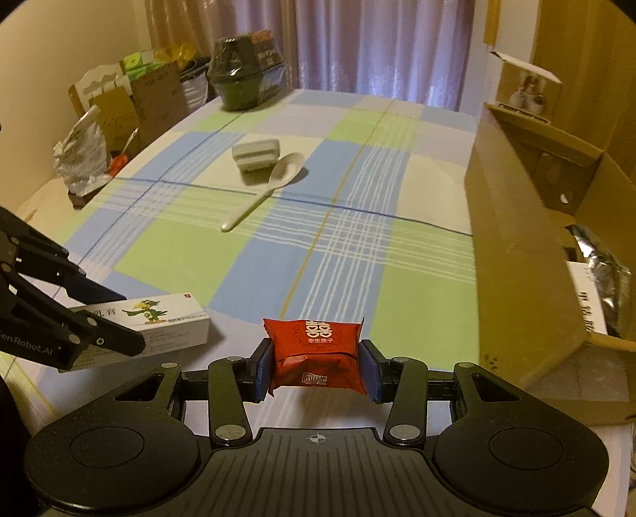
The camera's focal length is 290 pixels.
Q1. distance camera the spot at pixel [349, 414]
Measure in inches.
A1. 7.8 inches

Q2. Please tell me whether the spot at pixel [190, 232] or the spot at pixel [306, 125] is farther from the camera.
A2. the spot at pixel [306, 125]

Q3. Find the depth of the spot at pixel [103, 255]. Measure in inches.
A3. 12.2 inches

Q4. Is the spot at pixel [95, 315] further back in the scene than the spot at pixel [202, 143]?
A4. no

